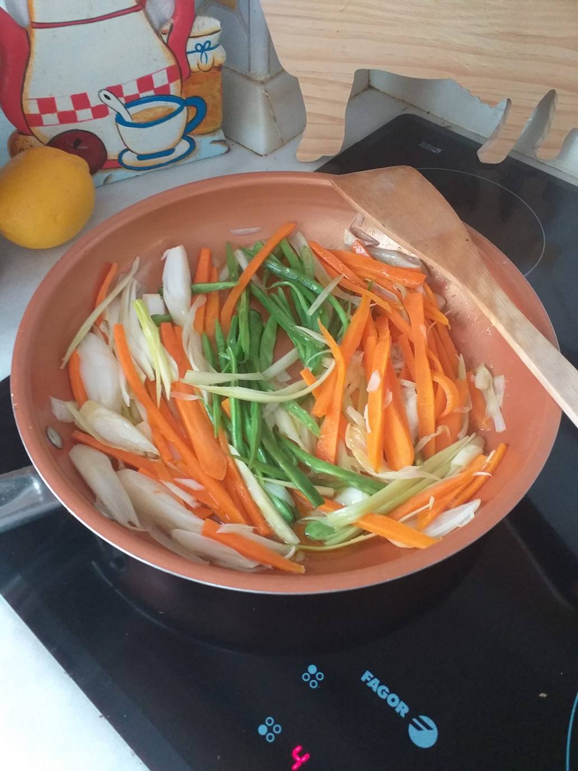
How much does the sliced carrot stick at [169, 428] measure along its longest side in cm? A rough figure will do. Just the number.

11

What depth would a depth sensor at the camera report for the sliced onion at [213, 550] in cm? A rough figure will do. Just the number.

42

